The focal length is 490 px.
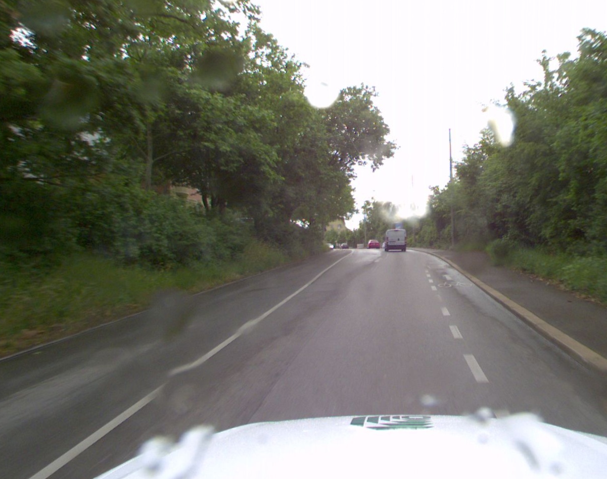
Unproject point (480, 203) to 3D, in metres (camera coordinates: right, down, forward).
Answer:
(9.14, -1.81, 23.92)

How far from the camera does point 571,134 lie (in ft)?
35.7

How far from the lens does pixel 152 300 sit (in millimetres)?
13540

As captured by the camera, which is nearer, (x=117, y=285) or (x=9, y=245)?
(x=9, y=245)

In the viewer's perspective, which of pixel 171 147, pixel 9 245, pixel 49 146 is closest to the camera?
pixel 49 146

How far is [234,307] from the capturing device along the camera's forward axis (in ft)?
39.2

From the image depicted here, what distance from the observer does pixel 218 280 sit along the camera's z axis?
721 inches

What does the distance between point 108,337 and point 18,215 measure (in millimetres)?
5369

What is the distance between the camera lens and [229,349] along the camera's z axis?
720 centimetres

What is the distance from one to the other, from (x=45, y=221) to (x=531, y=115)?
43.8ft

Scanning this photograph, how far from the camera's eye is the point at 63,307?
10.7 metres

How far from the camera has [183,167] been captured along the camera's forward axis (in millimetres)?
24076

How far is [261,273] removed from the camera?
23.5m

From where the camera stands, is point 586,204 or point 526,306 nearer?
point 526,306

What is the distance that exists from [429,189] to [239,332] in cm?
4923

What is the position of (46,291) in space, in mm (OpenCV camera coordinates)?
(-4664, 959, 10130)

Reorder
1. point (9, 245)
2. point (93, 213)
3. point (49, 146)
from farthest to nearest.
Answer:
point (93, 213) > point (9, 245) > point (49, 146)

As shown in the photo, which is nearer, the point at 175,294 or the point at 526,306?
the point at 526,306

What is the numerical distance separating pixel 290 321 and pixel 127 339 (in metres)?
2.72

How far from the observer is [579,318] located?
7.03 m

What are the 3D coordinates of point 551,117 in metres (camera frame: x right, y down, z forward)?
(7.06, -3.42, 12.88)

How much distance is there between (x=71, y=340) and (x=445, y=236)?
36.0m

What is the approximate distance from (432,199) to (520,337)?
5062cm
